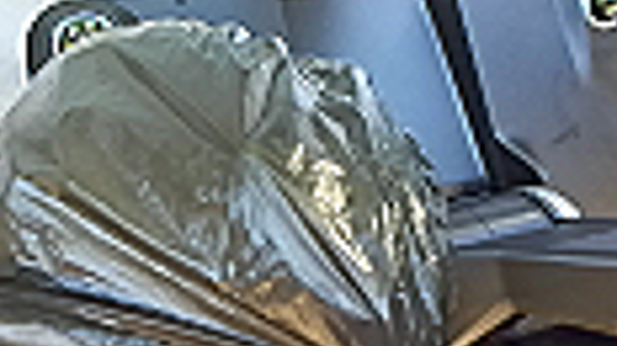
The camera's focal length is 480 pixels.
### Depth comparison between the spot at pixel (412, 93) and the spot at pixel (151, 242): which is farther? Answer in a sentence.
Between the spot at pixel (412, 93) and the spot at pixel (151, 242), the greater distance from the camera belongs to the spot at pixel (412, 93).

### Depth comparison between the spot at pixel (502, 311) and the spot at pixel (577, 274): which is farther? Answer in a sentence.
Between the spot at pixel (502, 311) and the spot at pixel (577, 274), the greater distance from the camera belongs to the spot at pixel (502, 311).

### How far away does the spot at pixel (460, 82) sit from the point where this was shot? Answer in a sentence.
The spot at pixel (460, 82) has a depth from the camera of 53.6 centimeters.

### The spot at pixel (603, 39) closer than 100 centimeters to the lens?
yes

